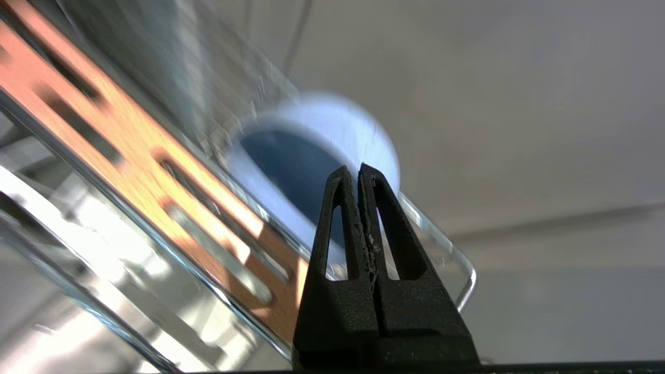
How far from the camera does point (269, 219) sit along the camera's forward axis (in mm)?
183

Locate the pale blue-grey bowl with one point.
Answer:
[321, 156]

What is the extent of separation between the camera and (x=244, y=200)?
18.3 centimetres

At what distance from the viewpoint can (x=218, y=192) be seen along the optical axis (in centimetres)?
18.2
